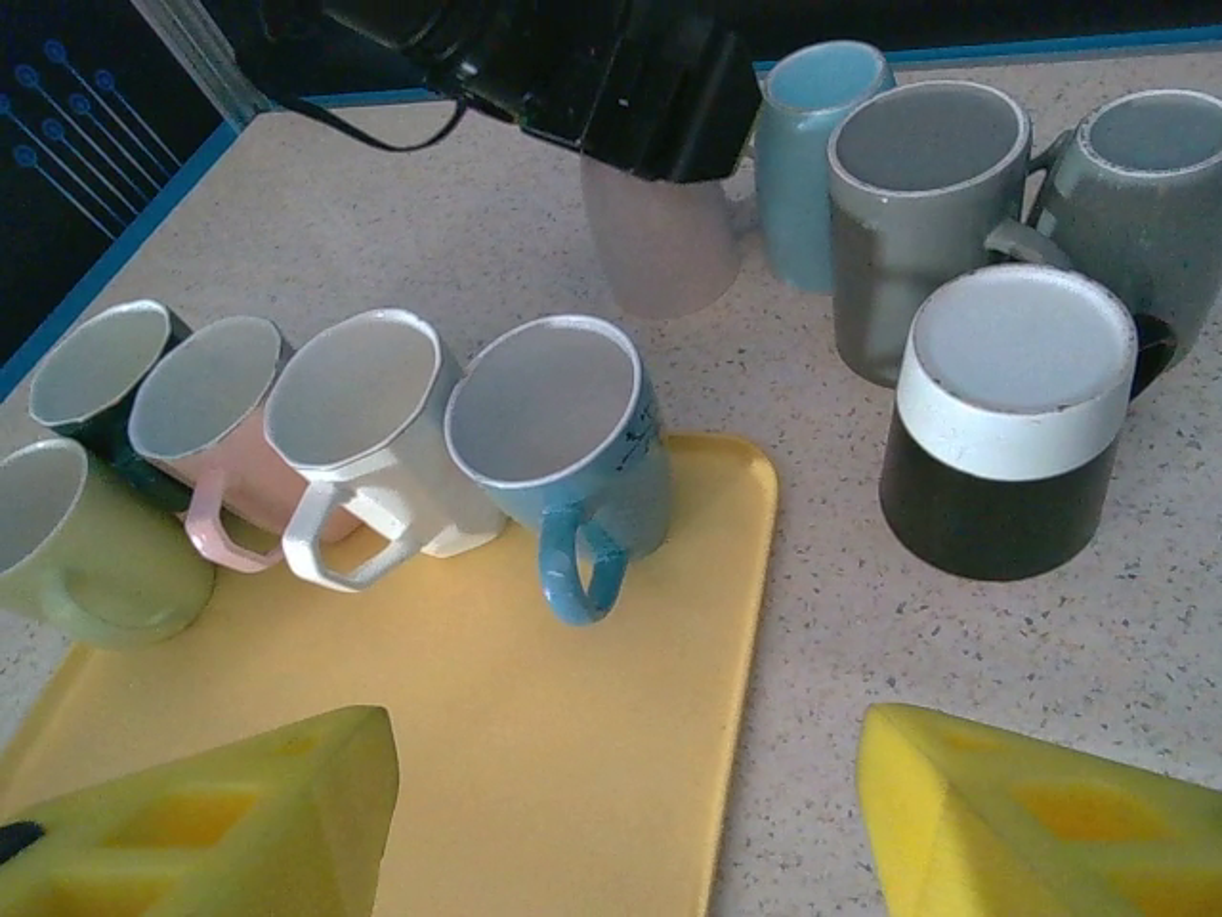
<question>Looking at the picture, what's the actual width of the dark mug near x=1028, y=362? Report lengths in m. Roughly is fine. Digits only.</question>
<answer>0.08</answer>
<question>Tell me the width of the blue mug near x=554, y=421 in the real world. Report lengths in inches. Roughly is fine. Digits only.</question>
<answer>3</answer>
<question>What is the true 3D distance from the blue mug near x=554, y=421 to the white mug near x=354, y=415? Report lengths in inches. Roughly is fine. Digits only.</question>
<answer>4</answer>
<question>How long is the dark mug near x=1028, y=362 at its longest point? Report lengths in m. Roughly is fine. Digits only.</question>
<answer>0.12</answer>
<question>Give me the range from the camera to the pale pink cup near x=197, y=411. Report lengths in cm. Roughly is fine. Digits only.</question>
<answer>36</answer>
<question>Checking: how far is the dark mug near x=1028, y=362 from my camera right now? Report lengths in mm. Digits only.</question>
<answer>239</answer>
